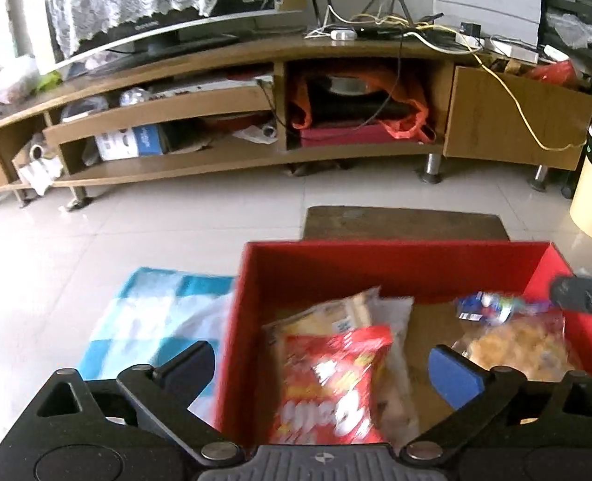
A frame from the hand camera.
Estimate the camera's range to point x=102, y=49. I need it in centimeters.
Depth: 82.5 centimeters.
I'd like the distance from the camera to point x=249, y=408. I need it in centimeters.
Approximately 21.4 centimeters.
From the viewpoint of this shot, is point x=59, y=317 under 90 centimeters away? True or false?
True
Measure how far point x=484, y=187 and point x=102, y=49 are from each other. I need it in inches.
Roughly 48.0 inches in a straight line.
